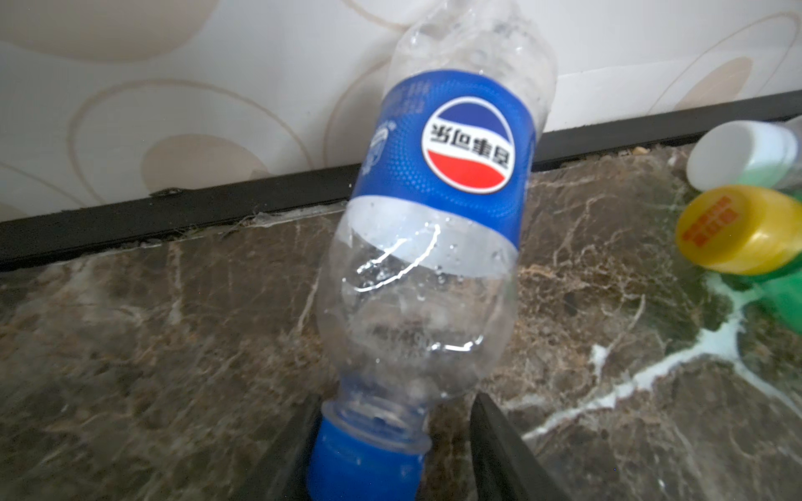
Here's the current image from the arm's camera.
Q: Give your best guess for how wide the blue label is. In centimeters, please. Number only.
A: 4.6
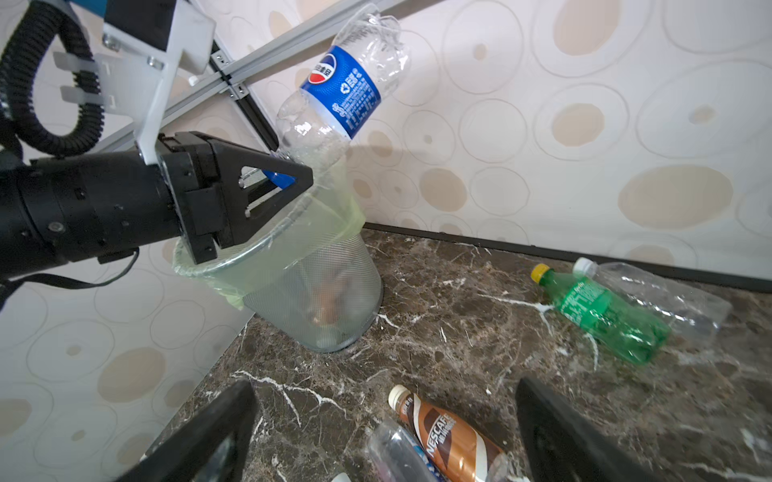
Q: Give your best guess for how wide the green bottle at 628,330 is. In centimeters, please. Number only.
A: 5.8
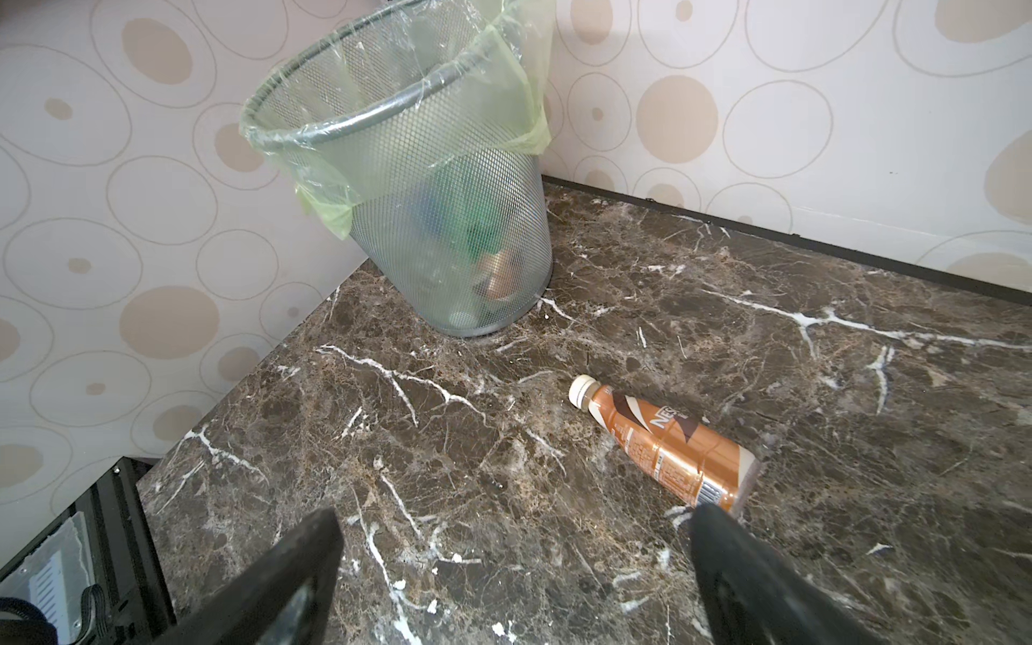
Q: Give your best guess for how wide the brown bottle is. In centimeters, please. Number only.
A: 5.4
